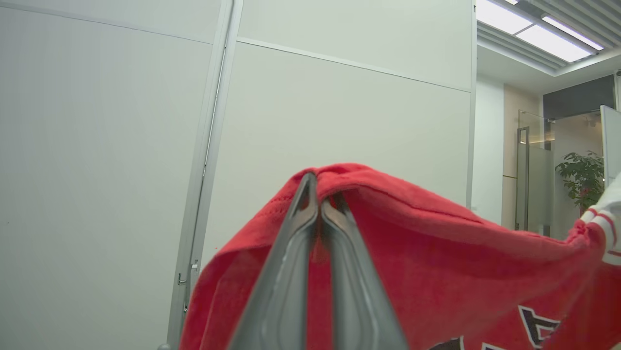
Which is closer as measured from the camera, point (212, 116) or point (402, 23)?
point (212, 116)

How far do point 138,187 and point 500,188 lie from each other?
12.841ft

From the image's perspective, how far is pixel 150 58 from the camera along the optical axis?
70.0 cm

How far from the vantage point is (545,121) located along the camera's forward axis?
3.354 m

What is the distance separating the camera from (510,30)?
8.651ft

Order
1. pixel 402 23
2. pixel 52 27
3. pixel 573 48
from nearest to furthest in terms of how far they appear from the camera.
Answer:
pixel 52 27, pixel 402 23, pixel 573 48

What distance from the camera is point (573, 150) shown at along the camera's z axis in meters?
3.235

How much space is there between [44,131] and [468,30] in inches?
60.94

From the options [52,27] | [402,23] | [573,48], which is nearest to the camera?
[52,27]

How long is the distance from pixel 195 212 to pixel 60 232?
0.351 m

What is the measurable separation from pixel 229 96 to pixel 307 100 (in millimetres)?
259

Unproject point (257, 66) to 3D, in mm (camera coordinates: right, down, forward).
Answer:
(-175, -339, 789)

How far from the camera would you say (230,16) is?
0.776 m

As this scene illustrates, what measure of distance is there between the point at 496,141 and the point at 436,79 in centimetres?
298.3

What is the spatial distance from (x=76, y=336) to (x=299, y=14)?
3.960ft

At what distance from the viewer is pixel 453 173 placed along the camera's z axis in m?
0.922

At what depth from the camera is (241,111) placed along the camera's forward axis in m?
0.769

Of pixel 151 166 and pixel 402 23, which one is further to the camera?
pixel 402 23

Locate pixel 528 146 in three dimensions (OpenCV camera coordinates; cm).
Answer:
(304.7, -30.8, 323.1)

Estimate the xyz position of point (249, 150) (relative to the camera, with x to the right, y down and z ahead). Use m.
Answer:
(-0.194, -0.057, 0.769)

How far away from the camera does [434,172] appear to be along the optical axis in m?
0.907

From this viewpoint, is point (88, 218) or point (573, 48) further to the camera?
point (573, 48)

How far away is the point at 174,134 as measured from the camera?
2.319 ft
